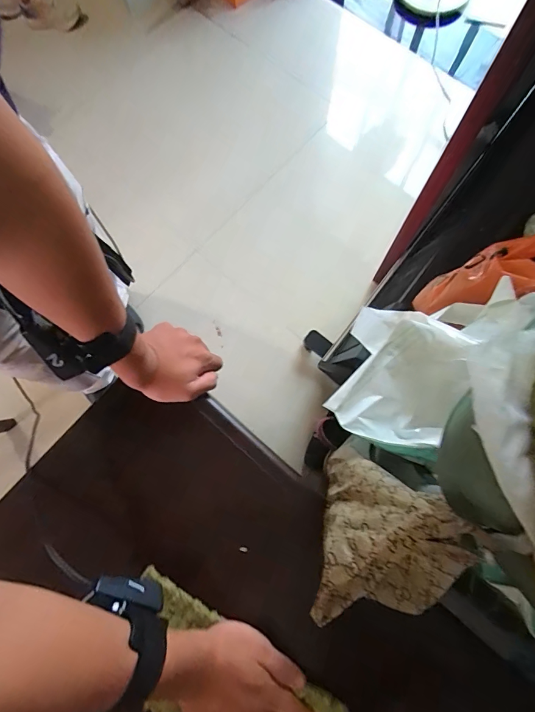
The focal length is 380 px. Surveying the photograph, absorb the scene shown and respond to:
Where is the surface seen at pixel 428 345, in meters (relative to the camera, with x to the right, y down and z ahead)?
(0.162, -0.010, 0.384)

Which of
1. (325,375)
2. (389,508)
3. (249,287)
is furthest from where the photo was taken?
(249,287)

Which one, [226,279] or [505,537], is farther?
[226,279]

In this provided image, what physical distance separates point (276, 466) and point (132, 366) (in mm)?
193

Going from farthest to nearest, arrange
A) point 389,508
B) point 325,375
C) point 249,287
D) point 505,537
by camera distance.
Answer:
point 249,287 → point 325,375 → point 389,508 → point 505,537

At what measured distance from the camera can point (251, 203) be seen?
6.107ft

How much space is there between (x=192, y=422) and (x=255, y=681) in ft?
0.962

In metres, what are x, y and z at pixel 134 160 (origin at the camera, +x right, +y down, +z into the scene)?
(-0.626, -0.921, 1.801)

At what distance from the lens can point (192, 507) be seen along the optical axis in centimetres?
52.5

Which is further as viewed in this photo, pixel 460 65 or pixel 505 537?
pixel 460 65

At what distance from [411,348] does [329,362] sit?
579mm

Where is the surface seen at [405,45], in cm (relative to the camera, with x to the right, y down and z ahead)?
(52.8, -119.1, 146.7)

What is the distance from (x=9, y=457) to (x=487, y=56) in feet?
6.918

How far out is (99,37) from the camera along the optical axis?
59.23 inches

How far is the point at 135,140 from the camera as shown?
173.8 cm

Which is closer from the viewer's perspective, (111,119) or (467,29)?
(467,29)

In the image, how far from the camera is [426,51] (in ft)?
4.742

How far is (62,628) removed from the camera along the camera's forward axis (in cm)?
26.8

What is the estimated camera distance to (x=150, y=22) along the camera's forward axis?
143.8cm

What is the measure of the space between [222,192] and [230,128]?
0.940 ft

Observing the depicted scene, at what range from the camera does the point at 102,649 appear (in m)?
0.280

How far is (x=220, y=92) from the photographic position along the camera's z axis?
1.592m

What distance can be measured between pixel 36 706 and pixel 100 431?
1.045ft
